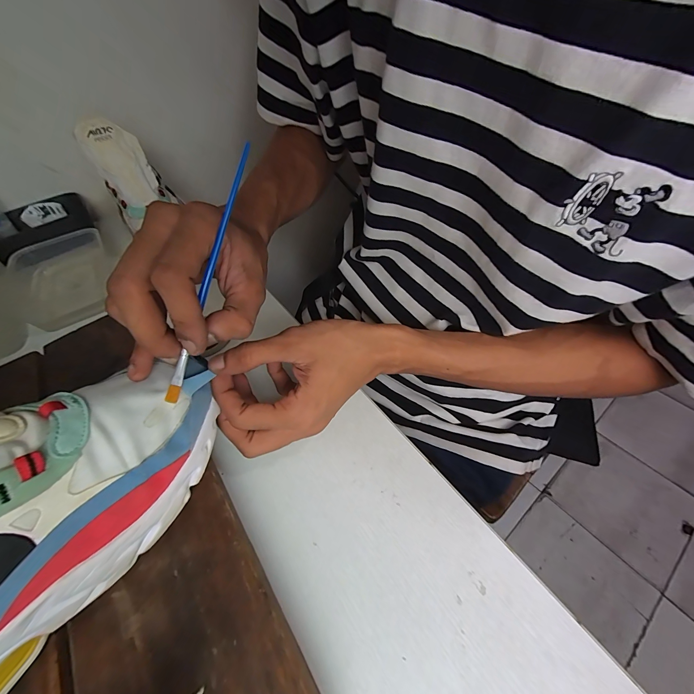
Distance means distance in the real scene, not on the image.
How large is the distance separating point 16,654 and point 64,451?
0.321ft

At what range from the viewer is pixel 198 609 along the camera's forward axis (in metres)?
0.170

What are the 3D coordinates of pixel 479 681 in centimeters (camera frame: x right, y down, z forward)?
(7.6, 19.3, 17.4)

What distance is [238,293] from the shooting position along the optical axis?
8.17 inches

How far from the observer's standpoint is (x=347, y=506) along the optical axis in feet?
0.778

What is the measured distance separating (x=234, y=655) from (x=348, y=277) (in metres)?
0.326

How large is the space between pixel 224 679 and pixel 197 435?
12.6 centimetres

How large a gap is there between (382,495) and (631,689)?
165mm

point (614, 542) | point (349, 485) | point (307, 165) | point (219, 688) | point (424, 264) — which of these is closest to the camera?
point (219, 688)

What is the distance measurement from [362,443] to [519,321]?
0.162 metres

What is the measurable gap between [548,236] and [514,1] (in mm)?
113

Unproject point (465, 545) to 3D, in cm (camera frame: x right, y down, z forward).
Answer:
(8.4, 14.0, 21.3)

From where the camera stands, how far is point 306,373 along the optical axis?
0.217 meters

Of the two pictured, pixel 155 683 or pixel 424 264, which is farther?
pixel 424 264

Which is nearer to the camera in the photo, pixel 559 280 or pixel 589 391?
pixel 559 280

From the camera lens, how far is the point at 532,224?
18.6 centimetres

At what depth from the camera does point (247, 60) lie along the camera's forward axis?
592 millimetres

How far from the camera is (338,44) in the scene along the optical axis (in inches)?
8.83

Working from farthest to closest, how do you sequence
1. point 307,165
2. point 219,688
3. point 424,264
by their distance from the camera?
point 307,165 > point 424,264 > point 219,688

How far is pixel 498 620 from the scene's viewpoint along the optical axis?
189 mm

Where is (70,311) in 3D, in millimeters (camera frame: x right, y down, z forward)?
(-359, -46, 391)

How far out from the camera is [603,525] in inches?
32.90

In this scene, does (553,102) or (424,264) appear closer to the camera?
(553,102)
